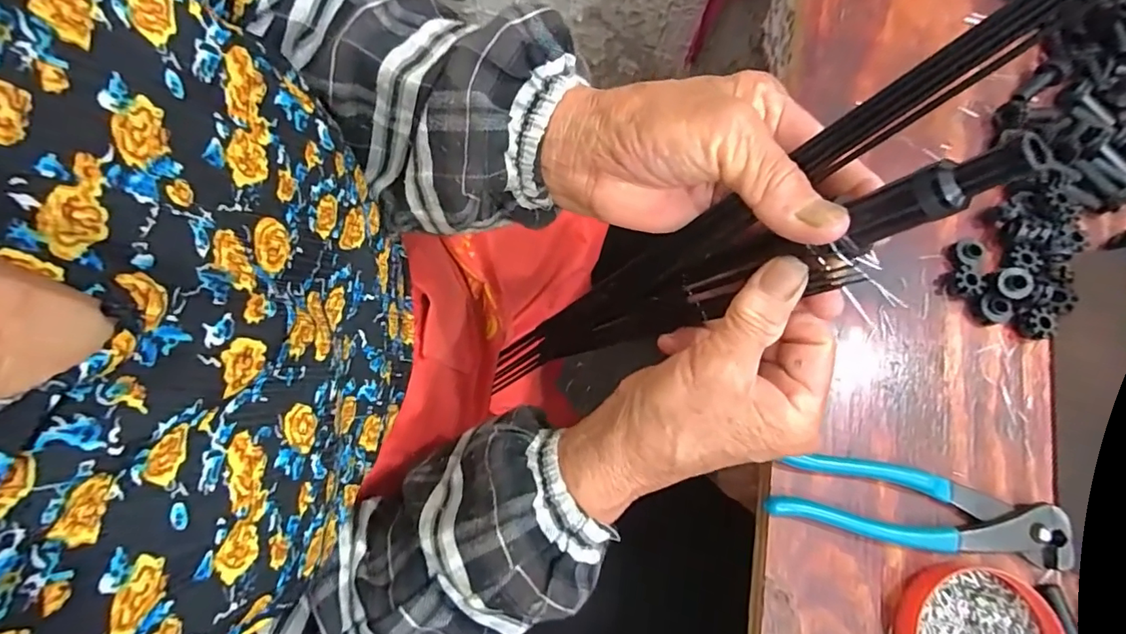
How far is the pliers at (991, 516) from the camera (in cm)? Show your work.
Edge pixels: (767, 496), (1075, 568)
True size across the line of sight ~ 17.2 cm
Apparent size = sqrt((1075 - 767)**2 + (568 - 496)**2) = 316 px
Focal length ~ 520 px
Depth = focal length * true size / apparent size = 520 * 17.2 / 316 = 28.3 cm
